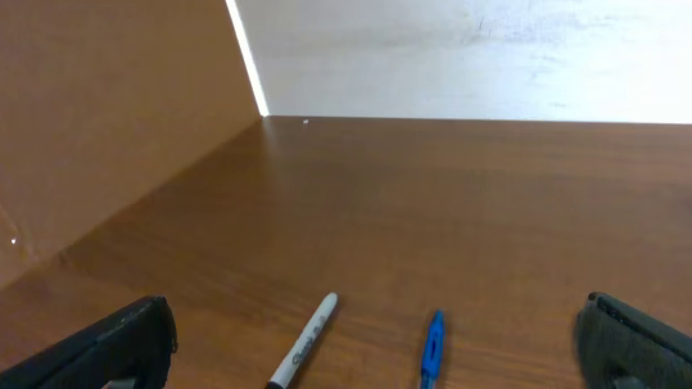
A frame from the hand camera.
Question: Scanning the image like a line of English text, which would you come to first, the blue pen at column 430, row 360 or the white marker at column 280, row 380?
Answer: the white marker

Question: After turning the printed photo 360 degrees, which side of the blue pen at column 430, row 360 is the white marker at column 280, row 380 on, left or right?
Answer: left

